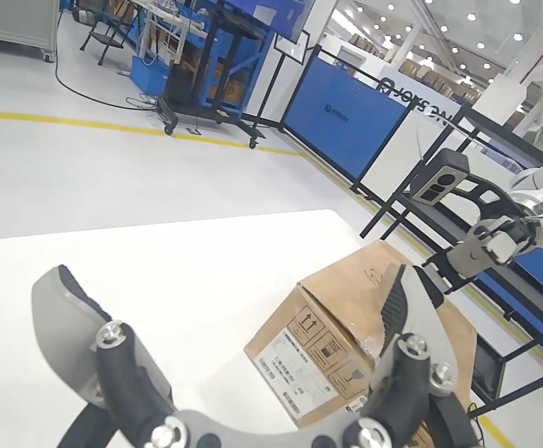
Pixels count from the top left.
(1) Distance of the spot at pixel x=287, y=284 from camera < 1.1 feet?
A) No
B) Yes
Solution: A
(2) Distance of the spot at pixel x=76, y=303 from camera < 0.45 feet?
A) Yes
B) No
Solution: A
(3) Distance of the spot at pixel x=373, y=169 from camera < 6.4 feet?
A) Yes
B) No
Solution: B
(4) Distance of the spot at pixel x=219, y=55 from camera < 20 feet?
A) No
B) Yes
Solution: B
